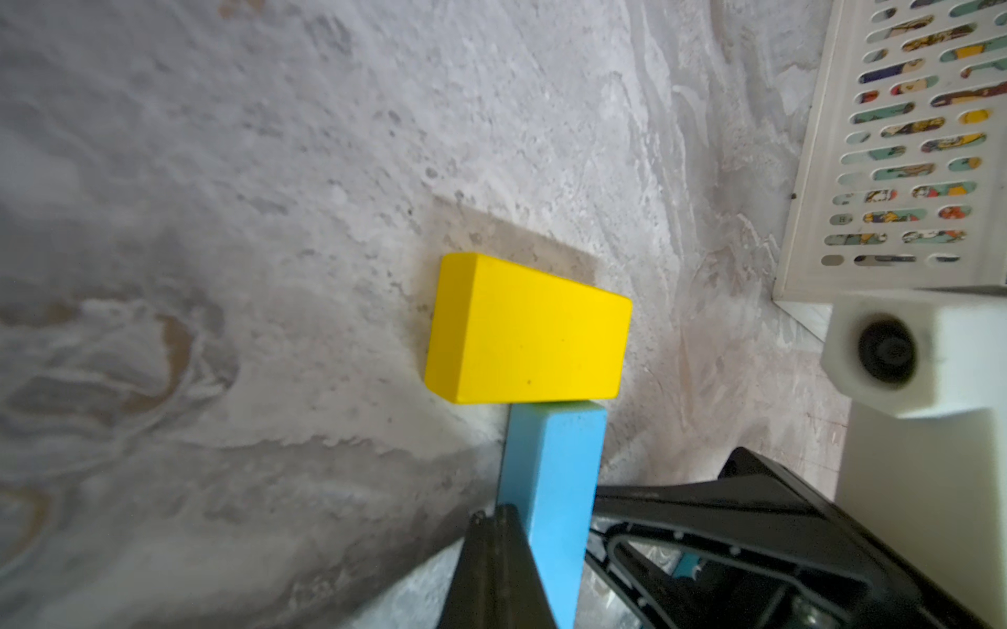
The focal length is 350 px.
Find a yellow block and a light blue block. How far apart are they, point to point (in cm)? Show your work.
Yellow block: at (529, 333), depth ≈ 8.3 cm
Light blue block: at (557, 431), depth ≈ 9.0 cm
Gap across the image ≈ 2.5 cm
Depth gap = 9.0 - 8.3 = 0.7 cm
Total distance = √(gap across the image² + depth gap²) = √(2.5² + 0.7²) = 2.6 cm
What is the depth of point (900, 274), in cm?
19.0
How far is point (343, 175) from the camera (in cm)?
6.8
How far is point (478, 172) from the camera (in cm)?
8.6
